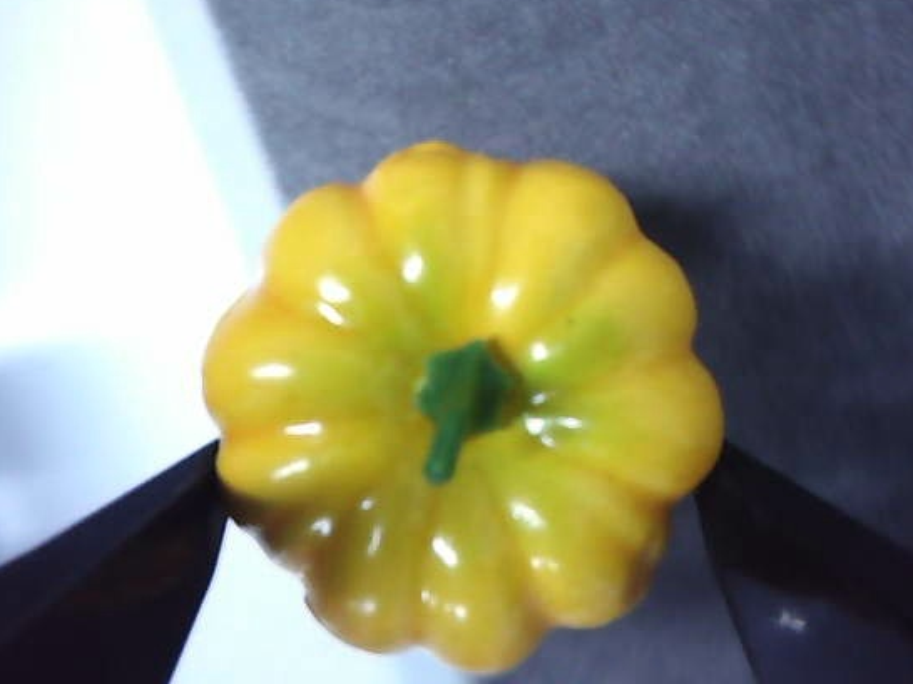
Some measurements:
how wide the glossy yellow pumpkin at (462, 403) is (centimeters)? Roughly 6.7 cm.
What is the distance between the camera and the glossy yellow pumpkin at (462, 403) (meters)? That's 0.089 m.
